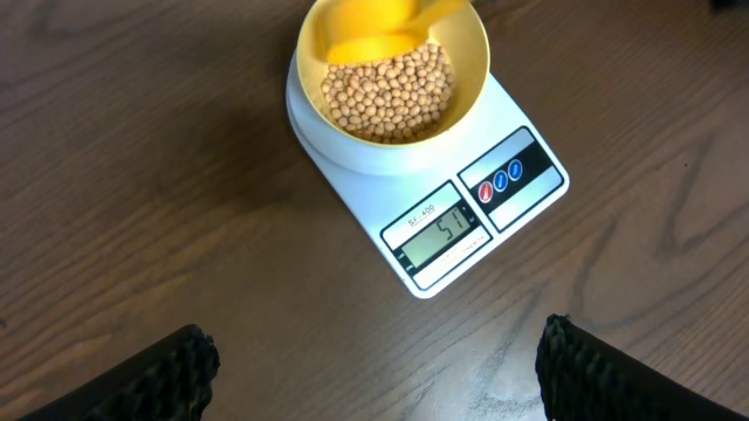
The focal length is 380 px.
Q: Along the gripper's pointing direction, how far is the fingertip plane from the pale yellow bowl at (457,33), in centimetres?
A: Something like 22.2 centimetres.
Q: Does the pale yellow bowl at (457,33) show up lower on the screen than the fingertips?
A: No.
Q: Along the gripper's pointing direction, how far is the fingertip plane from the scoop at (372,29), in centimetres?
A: Something like 15.9 centimetres.
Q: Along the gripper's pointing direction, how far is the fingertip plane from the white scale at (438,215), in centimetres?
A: Something like 18.1 centimetres.
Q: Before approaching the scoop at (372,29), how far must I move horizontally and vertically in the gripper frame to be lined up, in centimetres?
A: To line the gripper up with the scoop at (372,29) in its own frame, it should move 0.2 centimetres to the left and 7.0 centimetres up.
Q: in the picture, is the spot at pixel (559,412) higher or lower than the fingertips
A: In the picture, the spot at pixel (559,412) appears lower than the fingertips.
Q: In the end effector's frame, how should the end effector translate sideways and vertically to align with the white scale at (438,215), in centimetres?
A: To center the white scale at (438,215) on the tool axis, the gripper moves 4.5 centimetres to the right and 5.5 centimetres down.
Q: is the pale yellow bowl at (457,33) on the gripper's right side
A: Yes.
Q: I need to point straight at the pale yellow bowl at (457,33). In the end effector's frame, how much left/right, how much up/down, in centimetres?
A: The gripper should go 5.6 centimetres to the right and 6.7 centimetres up.
